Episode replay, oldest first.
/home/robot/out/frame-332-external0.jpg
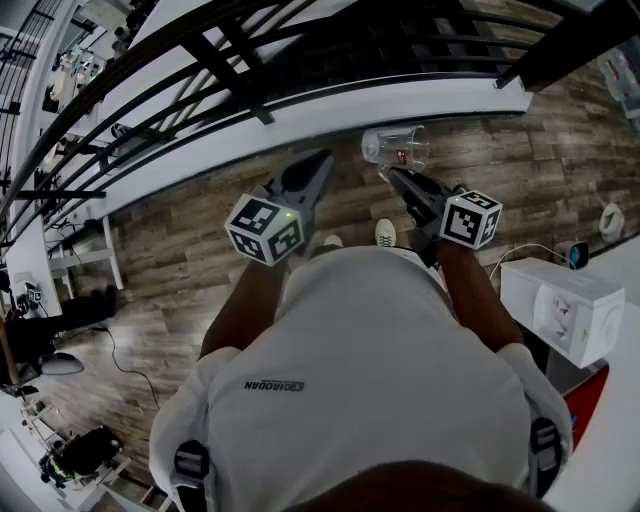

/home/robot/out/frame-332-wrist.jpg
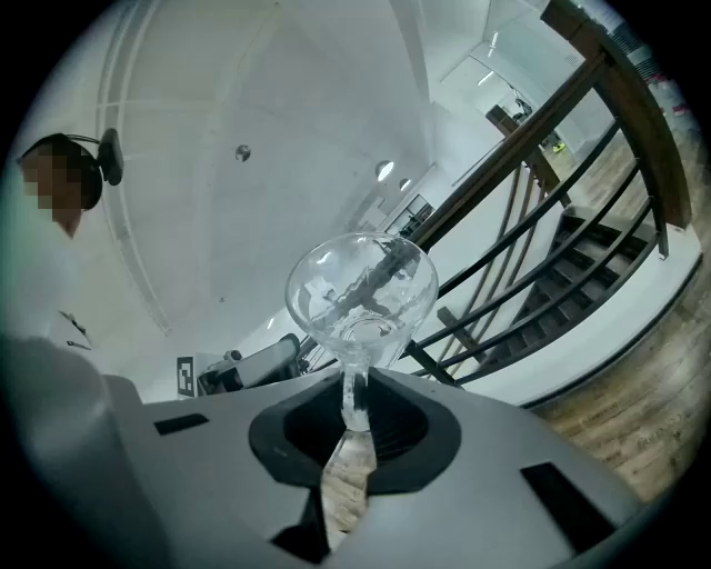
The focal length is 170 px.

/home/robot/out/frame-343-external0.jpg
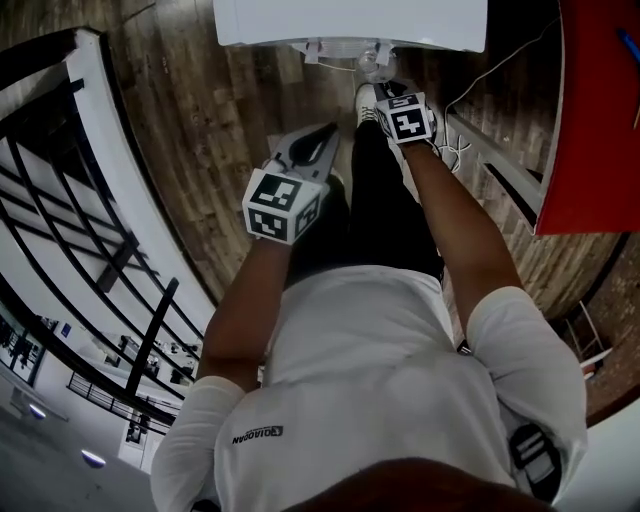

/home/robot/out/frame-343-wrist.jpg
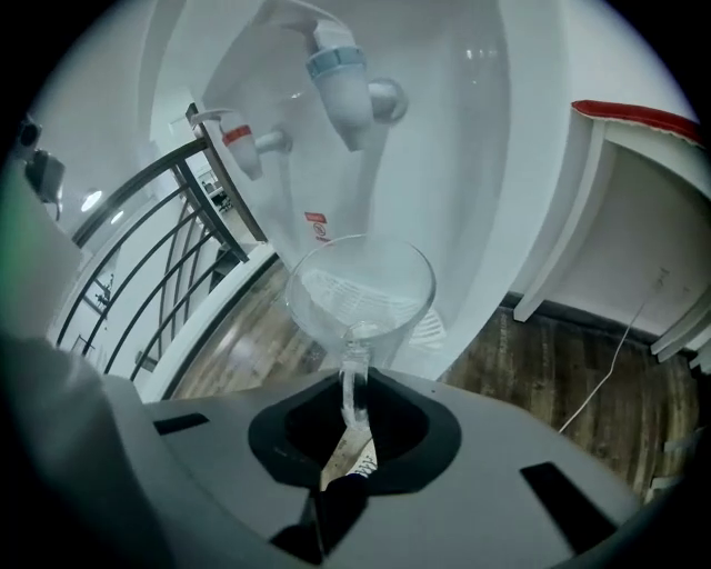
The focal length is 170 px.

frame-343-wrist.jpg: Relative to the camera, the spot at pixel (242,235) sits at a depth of 181.7 centimetres.
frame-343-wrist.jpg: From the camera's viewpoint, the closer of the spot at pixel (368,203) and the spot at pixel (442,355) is the spot at pixel (368,203).
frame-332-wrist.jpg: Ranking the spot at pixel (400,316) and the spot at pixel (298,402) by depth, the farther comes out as the spot at pixel (400,316).
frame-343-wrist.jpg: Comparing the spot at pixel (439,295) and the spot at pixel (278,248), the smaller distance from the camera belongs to the spot at pixel (439,295).
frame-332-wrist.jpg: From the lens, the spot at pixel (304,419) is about 6.4 centimetres away.
